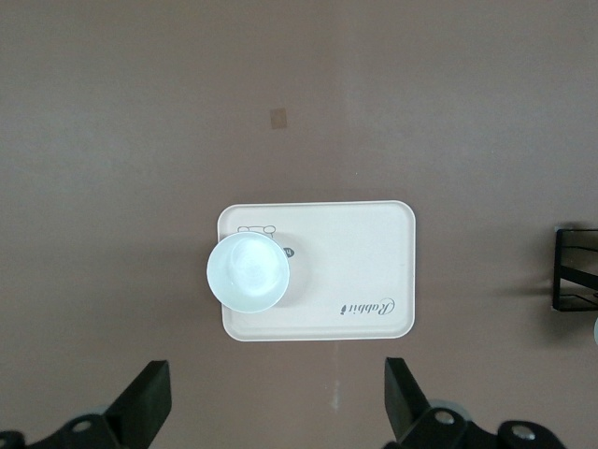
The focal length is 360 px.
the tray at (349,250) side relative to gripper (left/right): right
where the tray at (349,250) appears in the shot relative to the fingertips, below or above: above
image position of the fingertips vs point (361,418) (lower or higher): higher
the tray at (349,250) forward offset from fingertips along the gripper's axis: 0.407 meters
